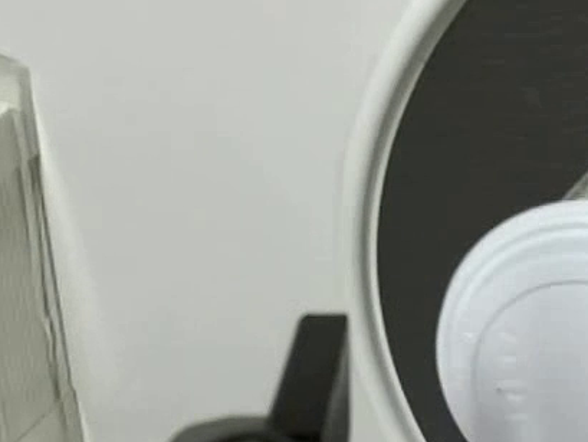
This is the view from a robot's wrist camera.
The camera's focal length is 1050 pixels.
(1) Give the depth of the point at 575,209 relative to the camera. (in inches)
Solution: 10.4 inches
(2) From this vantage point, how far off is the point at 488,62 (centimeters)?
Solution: 37.2 centimeters
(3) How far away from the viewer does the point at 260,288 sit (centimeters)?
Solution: 52.0 centimeters
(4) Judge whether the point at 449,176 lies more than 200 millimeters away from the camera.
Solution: yes
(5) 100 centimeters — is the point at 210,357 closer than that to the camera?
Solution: yes
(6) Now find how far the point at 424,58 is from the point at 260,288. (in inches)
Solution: 7.1 inches
